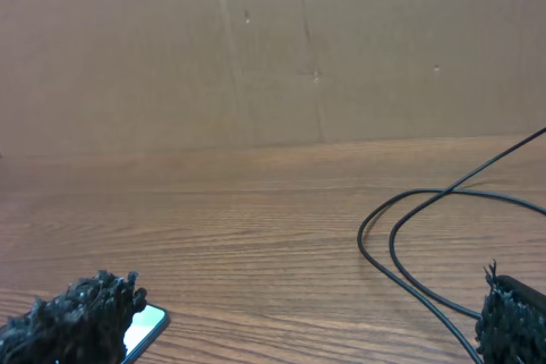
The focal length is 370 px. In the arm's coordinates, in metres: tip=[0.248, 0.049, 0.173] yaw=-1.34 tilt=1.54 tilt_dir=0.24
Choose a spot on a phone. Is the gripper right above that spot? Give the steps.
Phone: at (151, 320)
Going straight down, the gripper lands: below the picture
Offset right in the picture ~ -0.176 m
Offset up in the picture ~ 0.163 m
Picture right, in the arm's axes = (cos(yaw), sin(yaw)) = (cos(-1.34), sin(-1.34)) = (0.229, -0.973)
Picture up, in the arm's axes = (-sin(yaw), cos(yaw)) = (0.973, 0.229)
Move = offset right * picture right + offset up * picture up = -0.176 * (0.229, -0.973) + 0.163 * (0.973, 0.229) = (0.118, 0.209) m
Goal = tip + move = (0.248, 0.049) + (0.118, 0.209) = (0.366, 0.258) m
Distance to move = sqrt(0.118**2 + 0.209**2) = 0.240 m
Lined up (within 0.02 m)? 0.240 >= 0.02, so no
